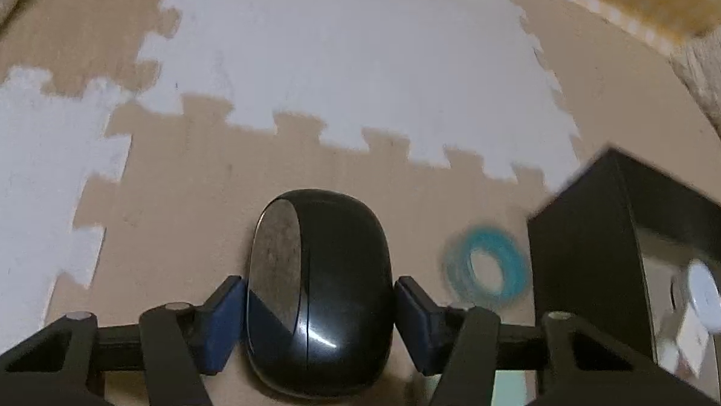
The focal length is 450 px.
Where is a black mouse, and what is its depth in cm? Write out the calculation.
Position in the image: (320, 271)
Opposite edges: (316, 397), (326, 191)
Span in pixels = √((326 - 316)² + (397 - 191)²) = 206 px
True span ≈ 6.6 cm
Depth = focal length · true span / span in pixels = 450 · 6.6 / 206 = 14.4 cm
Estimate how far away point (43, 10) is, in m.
0.218
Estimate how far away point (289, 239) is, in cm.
13.9
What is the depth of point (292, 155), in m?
0.211
